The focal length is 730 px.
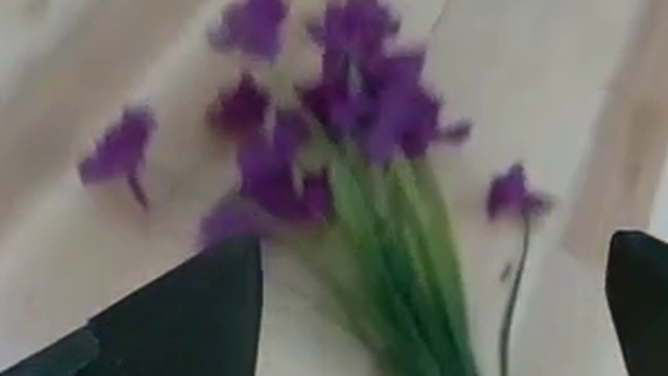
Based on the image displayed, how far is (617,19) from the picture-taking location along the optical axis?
38.1 centimetres

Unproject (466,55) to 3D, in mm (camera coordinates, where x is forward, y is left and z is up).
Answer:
(340, -63, 63)

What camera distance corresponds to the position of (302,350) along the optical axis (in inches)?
10.44

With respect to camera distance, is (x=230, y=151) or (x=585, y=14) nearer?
(x=230, y=151)

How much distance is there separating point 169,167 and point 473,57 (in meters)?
0.152

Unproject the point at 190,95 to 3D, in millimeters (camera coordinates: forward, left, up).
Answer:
(289, 57, 37)

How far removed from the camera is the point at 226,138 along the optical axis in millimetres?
287

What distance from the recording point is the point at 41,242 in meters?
0.253

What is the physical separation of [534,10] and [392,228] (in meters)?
0.153

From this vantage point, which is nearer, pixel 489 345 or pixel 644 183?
pixel 489 345

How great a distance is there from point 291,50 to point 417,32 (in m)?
0.064

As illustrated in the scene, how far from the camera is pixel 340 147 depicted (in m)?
0.292

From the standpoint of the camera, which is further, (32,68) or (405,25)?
(405,25)

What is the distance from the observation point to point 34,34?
0.918ft

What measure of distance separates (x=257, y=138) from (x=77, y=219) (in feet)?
0.240

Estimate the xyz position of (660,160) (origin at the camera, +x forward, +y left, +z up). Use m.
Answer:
(0.351, -0.161, 0.013)

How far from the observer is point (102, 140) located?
0.892 ft

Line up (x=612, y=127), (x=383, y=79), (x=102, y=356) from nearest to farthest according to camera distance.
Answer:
(x=102, y=356) < (x=383, y=79) < (x=612, y=127)

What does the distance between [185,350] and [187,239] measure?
0.196m

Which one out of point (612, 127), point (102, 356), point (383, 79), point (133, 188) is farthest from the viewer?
point (612, 127)

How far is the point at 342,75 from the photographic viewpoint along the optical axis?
1.003 ft

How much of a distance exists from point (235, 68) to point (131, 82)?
4.2 cm

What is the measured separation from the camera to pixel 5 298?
243mm
